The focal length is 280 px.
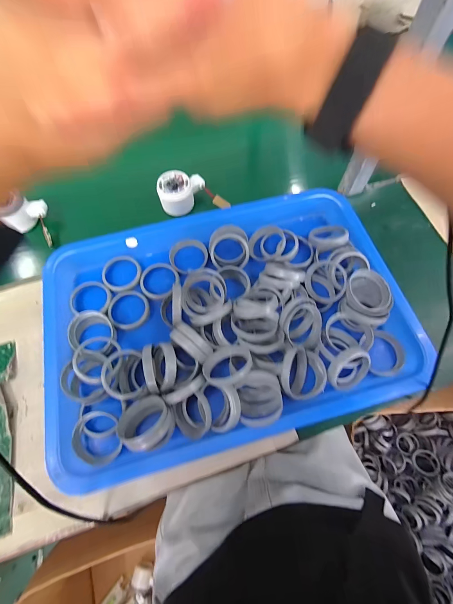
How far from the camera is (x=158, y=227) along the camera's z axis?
461mm

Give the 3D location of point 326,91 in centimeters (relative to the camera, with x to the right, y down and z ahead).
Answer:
(5.5, -11.6, 15.2)

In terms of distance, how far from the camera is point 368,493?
420 millimetres

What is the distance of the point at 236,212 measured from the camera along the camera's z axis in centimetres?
47.7

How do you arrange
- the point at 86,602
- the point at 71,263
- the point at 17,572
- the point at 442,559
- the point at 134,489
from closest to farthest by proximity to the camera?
the point at 134,489 < the point at 71,263 < the point at 442,559 < the point at 86,602 < the point at 17,572

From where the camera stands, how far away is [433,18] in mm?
273

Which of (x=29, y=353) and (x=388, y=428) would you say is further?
(x=388, y=428)

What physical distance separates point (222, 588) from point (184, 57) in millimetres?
526

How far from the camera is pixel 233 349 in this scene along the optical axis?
34.6cm

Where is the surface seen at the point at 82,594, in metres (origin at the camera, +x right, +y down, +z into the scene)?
(-0.395, 0.801, 0.759)

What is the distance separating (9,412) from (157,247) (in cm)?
29.9

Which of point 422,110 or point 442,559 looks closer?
point 422,110

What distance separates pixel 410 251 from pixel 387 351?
0.558 ft

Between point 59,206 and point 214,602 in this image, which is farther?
point 59,206

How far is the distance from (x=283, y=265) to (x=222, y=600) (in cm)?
44.2

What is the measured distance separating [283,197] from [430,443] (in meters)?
0.781

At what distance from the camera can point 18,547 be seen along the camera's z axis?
0.300 m

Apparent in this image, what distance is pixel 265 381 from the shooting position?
0.328m

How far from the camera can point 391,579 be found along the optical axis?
1.149 ft

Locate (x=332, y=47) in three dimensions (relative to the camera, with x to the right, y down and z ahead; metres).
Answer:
(0.054, -0.130, 0.142)

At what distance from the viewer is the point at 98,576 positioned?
0.822 metres

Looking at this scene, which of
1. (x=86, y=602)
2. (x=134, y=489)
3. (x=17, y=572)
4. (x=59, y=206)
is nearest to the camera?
(x=134, y=489)

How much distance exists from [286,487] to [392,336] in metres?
0.273
